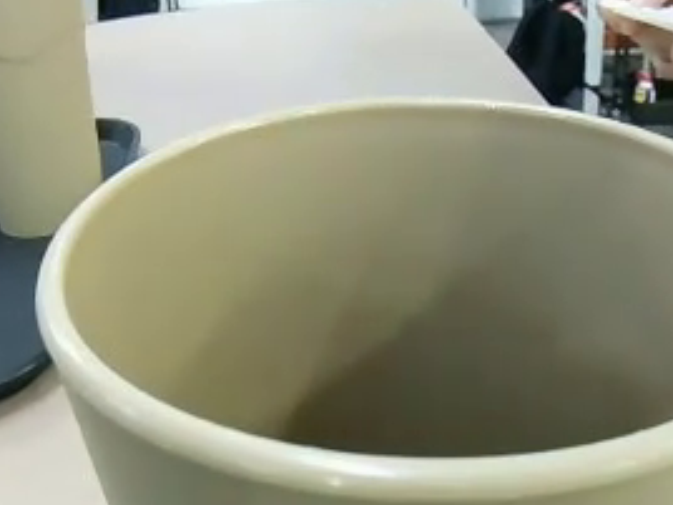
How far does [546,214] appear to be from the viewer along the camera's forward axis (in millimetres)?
120

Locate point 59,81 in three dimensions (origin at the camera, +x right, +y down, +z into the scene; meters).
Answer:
(-0.148, -0.094, 0.468)

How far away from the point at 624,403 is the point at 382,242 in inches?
1.57

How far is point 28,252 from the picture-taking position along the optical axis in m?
0.485

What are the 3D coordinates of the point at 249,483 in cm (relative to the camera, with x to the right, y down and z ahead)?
(-0.6, 1.6, 6.3)

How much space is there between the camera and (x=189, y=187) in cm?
11.3

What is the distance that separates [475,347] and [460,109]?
3.5cm

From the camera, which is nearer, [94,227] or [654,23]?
[94,227]

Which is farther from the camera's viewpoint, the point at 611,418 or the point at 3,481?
the point at 3,481

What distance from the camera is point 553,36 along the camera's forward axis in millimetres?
3313

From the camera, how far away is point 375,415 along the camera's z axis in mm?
136

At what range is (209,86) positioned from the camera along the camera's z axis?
0.730 meters

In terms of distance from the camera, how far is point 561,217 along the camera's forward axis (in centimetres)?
11.9

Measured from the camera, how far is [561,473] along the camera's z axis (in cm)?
6.0

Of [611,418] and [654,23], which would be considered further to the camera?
[654,23]

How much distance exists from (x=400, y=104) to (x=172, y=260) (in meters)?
0.037

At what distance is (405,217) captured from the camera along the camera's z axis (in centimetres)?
12.6

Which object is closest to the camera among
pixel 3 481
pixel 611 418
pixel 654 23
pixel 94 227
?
pixel 94 227

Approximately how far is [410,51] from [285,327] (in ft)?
2.240

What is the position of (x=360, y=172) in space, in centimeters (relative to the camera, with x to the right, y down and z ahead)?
(0.3, -1.1, 12.4)

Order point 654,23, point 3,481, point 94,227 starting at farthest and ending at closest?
point 654,23
point 3,481
point 94,227

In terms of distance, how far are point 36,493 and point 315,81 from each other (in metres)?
0.474

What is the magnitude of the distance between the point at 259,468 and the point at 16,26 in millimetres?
429
